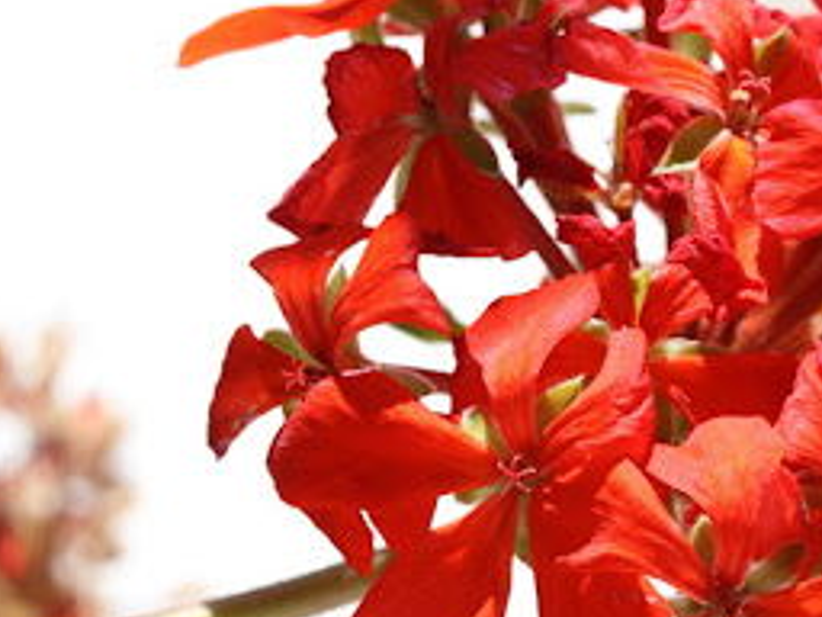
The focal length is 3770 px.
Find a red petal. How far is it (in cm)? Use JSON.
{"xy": [374, 448], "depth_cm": 29.8}
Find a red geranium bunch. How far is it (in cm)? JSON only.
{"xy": [752, 384], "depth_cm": 30.7}
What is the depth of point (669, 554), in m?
0.29
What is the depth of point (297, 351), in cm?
32.0
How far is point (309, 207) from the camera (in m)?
0.32
